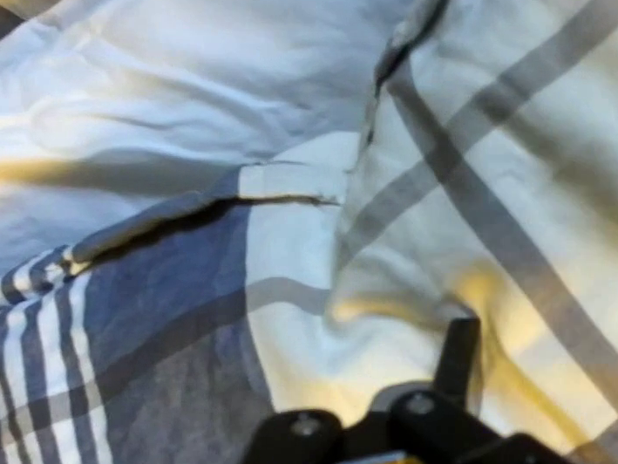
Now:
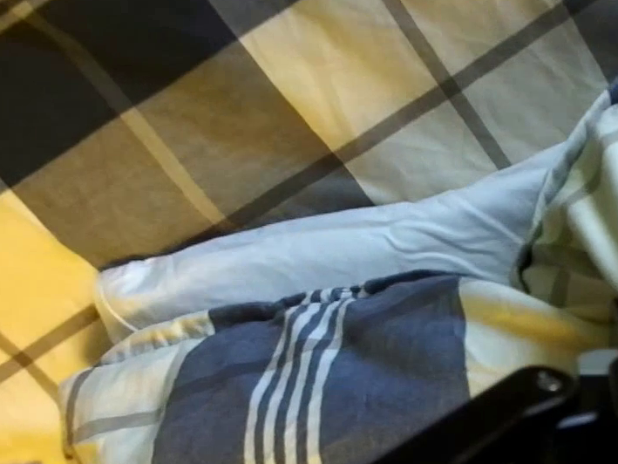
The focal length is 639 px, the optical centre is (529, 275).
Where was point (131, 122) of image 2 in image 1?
out of view
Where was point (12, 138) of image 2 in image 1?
out of view
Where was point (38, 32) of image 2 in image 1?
out of view
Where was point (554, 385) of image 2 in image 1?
on the gripper
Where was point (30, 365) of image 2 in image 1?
out of view
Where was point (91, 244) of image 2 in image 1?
out of view
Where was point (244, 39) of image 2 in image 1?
out of view
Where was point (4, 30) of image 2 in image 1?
out of view
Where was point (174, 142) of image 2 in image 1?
out of view
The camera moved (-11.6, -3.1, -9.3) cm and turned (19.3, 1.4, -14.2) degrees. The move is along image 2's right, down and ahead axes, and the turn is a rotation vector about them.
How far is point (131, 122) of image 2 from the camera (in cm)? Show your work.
In image 1: out of view, so can't triangulate
Estimated depth ≈ 35.3 cm
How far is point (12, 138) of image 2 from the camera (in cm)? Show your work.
In image 1: out of view, so can't triangulate
Estimated depth ≈ 34.9 cm
